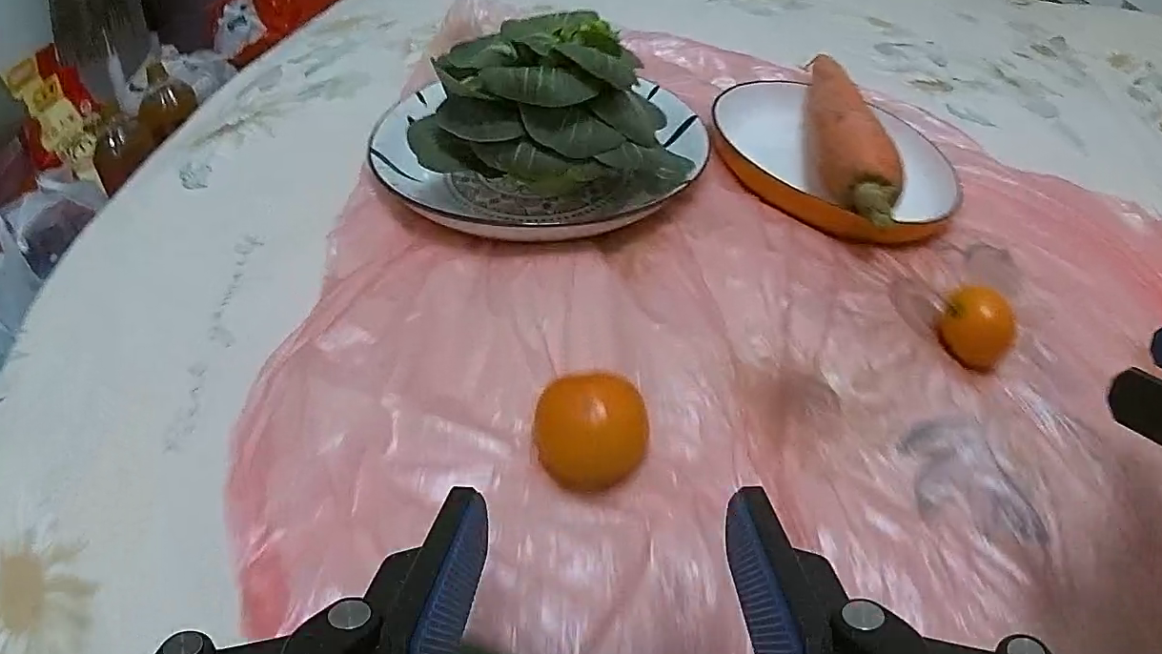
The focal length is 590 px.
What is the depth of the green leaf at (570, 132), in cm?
26.5
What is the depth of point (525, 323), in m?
0.236
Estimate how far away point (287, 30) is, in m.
1.256
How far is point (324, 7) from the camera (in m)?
1.341
